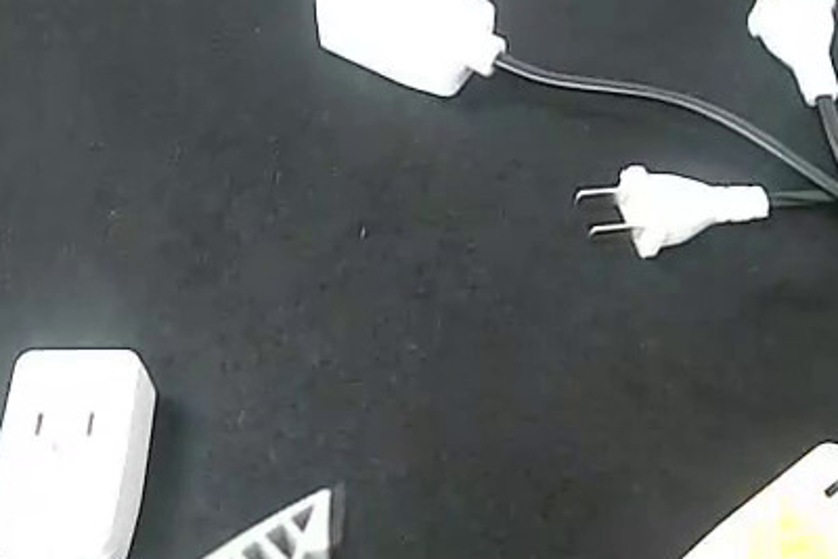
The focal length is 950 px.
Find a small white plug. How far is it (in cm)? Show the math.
Pixel: (792, 24)
Endpoints: (762, 40), (833, 37)
Span in pixels = sqrt((833 - 762)^2 + (40 - 37)^2) = 71 px
Physical span: about 2.2 cm
Depth = focal length * physical span / span in pixels = 950 * 2.2 / 71 = 29.4 cm
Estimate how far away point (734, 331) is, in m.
0.252
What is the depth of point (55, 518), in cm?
21.3
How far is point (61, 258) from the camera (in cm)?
26.0
